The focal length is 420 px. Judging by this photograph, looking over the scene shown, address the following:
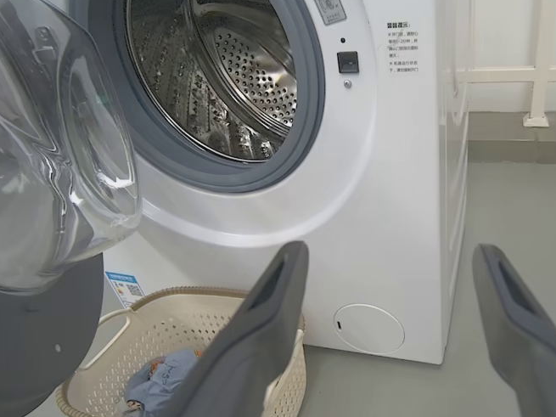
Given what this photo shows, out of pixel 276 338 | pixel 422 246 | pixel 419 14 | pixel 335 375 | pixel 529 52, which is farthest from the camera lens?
pixel 529 52

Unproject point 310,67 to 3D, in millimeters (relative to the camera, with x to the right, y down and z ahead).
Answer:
(33, -148, 441)

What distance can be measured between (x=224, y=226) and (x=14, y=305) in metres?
0.302

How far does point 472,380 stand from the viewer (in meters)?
0.582

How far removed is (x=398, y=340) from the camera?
0.592 meters

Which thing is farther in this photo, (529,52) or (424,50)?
(529,52)

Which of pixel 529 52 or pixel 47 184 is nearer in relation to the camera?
pixel 47 184

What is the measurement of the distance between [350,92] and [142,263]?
0.466 metres

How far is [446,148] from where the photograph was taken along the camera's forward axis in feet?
1.455

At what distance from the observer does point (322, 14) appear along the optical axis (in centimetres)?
40.8

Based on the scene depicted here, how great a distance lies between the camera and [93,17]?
21.03 inches

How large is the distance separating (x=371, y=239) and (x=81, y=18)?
42.4cm

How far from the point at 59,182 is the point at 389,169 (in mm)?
295

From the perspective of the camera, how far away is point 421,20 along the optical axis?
1.161ft

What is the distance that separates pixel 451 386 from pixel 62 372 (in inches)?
18.65

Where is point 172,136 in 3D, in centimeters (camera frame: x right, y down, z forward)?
(-14.5, -10.4, 64.3)

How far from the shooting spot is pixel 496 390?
55.8cm

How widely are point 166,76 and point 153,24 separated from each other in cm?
7.4

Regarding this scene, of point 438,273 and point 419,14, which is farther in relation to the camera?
point 438,273

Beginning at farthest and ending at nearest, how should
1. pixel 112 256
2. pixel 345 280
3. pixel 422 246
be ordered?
pixel 112 256, pixel 345 280, pixel 422 246

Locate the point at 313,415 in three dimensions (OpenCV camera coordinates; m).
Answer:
(0.050, 0.287, 0.611)

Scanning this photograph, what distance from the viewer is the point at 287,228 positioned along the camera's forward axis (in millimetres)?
585

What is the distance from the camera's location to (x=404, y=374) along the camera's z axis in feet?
2.046
